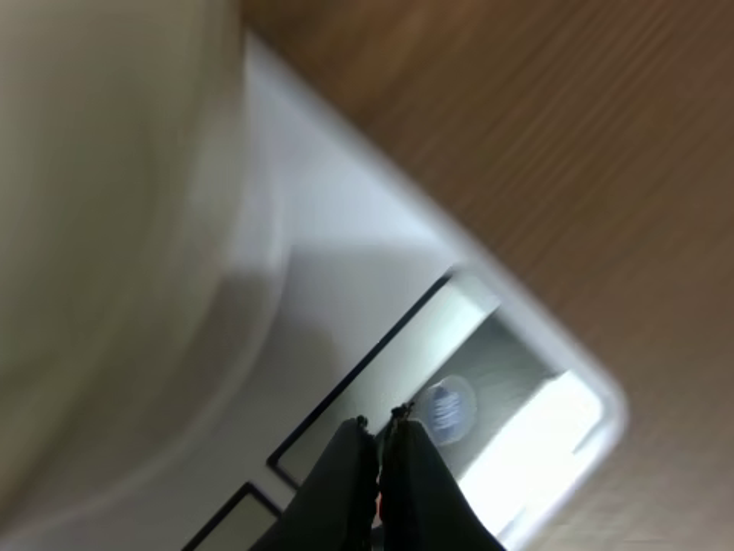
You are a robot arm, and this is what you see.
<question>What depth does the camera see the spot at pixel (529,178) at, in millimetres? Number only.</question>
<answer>151</answer>
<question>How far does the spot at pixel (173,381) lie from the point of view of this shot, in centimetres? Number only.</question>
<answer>11.9</answer>
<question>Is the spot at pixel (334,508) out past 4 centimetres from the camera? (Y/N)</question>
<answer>Y</answer>
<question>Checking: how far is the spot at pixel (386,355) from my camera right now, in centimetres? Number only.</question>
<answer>12.4</answer>
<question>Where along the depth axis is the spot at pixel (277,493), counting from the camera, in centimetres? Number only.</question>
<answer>12.1</answer>
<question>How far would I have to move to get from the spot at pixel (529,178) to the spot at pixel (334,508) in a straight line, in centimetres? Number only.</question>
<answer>11.9</answer>
